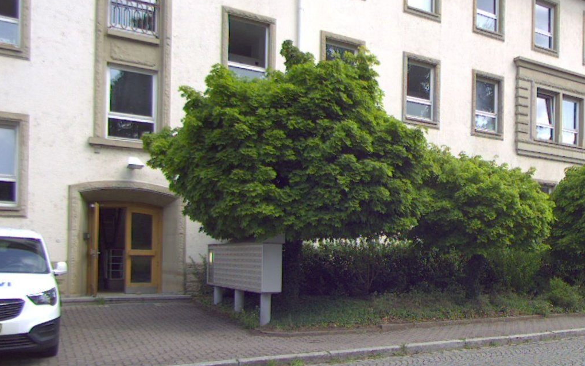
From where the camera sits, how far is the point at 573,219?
608 inches

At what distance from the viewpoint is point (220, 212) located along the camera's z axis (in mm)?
10787

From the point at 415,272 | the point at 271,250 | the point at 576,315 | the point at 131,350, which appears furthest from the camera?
the point at 415,272

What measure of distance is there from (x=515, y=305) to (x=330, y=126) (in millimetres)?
6799

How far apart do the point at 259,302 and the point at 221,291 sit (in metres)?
3.74

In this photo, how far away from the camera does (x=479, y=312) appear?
496 inches

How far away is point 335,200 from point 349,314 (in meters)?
2.60

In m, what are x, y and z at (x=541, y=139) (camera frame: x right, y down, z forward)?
(9.50, -1.67, 20.83)

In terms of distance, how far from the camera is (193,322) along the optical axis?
11383mm

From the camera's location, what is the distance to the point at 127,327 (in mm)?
10555

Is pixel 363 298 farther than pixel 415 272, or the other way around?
pixel 415 272

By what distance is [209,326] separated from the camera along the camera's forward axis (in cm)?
1083

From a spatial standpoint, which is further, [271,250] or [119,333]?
[271,250]

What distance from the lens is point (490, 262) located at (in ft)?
53.9

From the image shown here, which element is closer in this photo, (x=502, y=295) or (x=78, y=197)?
(x=502, y=295)

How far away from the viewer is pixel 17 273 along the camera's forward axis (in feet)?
27.8

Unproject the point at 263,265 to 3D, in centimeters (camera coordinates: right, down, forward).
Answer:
(-54, 153, 1111)

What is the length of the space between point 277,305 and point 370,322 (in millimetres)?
2026

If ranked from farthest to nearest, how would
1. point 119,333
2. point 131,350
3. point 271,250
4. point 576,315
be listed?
point 576,315, point 271,250, point 119,333, point 131,350

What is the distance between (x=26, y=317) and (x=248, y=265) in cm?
440

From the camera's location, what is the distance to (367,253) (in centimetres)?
1626

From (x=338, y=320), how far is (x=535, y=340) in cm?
391

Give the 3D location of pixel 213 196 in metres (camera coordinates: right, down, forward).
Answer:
(-1.41, 0.26, 10.77)
